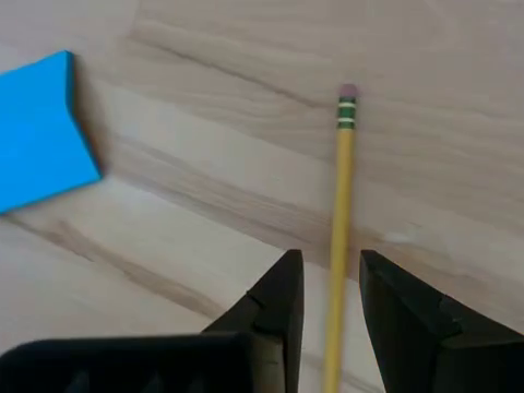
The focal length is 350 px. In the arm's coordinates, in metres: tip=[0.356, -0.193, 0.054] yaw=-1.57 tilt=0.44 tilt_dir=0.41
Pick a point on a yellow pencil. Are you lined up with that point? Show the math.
Yellow pencil: at (342, 187)
Spot straight below the gripper: (343, 248)
Offset right in the picture ≈ 0.000 m
Offset up in the picture ≈ 0.027 m
Picture right, in the arm's axes = (cos(yaw), sin(yaw)) = (cos(-1.57), sin(-1.57)) = (0.001, -1.000)
Picture up, in the arm's axes = (-sin(yaw), cos(yaw)) = (1.000, 0.001)
Move = offset right * picture right + offset up * picture up = 0.000 * (0.001, -1.000) + 0.027 * (1.000, 0.001) = (0.027, 0.000) m
Target = tip + move = (0.356, -0.193) + (0.027, 0.000) = (0.383, -0.193) m
Length of the move = sqrt(0.027^2 + 0.000^2) = 0.027 m
Lined up (within 0.02 m)? 0.027 >= 0.02, so no
